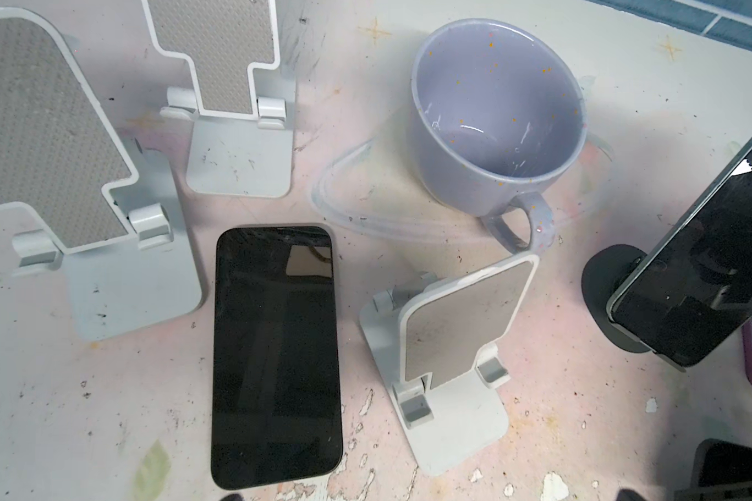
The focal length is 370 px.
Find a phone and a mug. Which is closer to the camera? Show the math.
Phone: pixel (277, 392), depth ≈ 22.3 cm
Mug: pixel (497, 129), depth ≈ 29.9 cm
Compare the depths: 22.3 < 29.9
Closer to the camera: phone
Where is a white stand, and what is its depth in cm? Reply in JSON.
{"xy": [431, 326], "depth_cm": 15.1}
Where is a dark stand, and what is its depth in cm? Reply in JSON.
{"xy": [614, 262], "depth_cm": 30.8}
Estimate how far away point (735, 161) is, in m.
0.205
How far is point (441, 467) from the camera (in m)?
0.228
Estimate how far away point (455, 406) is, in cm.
23.8
